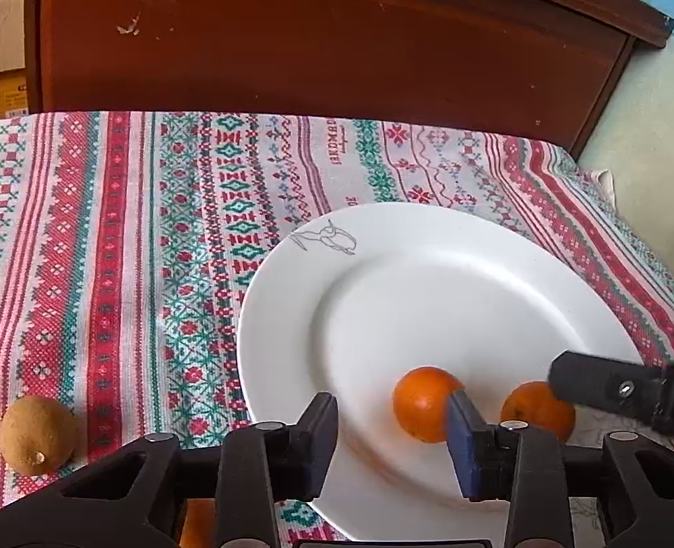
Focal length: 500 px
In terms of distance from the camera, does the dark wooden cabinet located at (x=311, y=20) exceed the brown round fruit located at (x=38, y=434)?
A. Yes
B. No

A

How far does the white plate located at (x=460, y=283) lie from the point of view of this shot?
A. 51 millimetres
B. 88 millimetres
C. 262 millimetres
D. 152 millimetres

C

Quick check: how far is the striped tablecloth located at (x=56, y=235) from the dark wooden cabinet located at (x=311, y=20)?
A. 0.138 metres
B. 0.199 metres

B

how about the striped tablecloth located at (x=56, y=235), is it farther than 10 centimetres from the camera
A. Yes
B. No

A

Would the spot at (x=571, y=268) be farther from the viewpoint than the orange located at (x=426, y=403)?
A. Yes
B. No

A

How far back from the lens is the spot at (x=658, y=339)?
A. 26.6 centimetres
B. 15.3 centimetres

A

